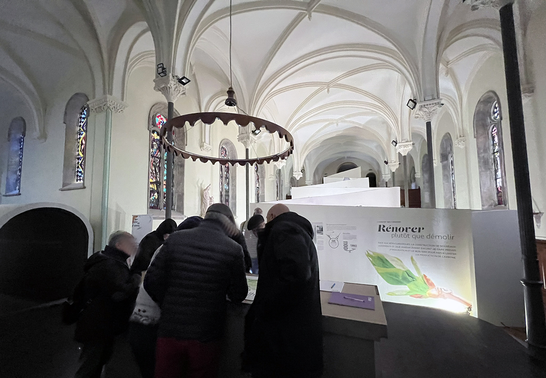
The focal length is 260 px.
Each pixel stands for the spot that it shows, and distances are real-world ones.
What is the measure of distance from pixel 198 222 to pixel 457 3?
7.54m

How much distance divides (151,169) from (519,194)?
8072mm

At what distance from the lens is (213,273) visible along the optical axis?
1646mm

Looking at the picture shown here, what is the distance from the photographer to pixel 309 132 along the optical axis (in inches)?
612

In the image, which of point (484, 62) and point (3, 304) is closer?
point (3, 304)

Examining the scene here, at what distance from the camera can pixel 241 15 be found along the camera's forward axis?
21.7 ft

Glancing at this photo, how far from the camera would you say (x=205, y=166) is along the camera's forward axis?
32.4 ft

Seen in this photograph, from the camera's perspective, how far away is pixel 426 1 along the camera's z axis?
584 cm

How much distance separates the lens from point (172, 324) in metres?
1.62

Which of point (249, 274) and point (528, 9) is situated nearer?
point (249, 274)

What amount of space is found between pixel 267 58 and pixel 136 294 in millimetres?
7614

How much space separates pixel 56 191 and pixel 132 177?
8.00 feet

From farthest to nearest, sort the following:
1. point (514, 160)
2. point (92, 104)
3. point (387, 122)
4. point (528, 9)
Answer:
point (387, 122)
point (92, 104)
point (528, 9)
point (514, 160)

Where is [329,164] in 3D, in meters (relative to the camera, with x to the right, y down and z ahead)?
(5.46, -2.34, 24.89)

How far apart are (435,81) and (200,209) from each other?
8122mm

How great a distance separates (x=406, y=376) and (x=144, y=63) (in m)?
8.94

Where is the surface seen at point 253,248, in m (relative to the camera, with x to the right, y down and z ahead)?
(-0.30, 0.91, 3.98)

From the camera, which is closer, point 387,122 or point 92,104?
point 92,104

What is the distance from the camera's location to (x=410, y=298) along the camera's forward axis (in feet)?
13.2

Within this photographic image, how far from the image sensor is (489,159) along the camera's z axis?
26.3ft

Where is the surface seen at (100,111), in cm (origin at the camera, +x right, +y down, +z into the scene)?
(-452, -202, 677)

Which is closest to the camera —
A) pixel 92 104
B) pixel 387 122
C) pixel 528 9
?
pixel 528 9

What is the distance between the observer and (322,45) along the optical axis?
25.9 ft
